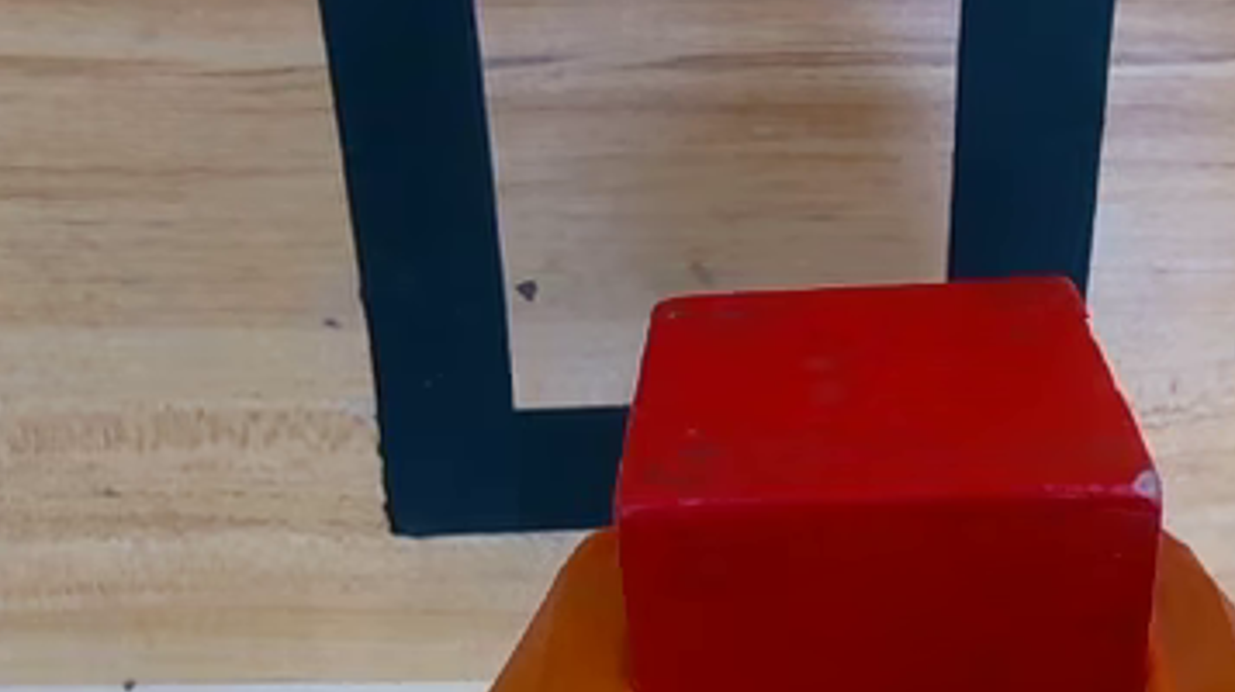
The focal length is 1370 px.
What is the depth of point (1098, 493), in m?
0.098
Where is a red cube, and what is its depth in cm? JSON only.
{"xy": [894, 486], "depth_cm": 10.0}
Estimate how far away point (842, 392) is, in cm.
11.1
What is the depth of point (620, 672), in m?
0.112
